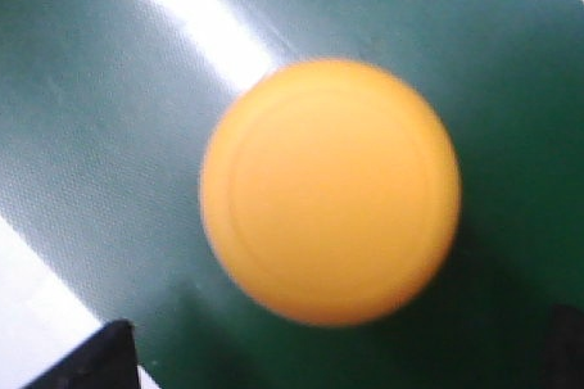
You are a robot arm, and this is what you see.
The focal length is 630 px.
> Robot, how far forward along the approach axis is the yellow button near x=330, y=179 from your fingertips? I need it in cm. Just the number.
0.5
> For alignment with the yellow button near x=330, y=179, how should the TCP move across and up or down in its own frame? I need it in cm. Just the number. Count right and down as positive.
(-0.4, -3.4)
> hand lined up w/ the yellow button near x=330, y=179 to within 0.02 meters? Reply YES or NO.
NO
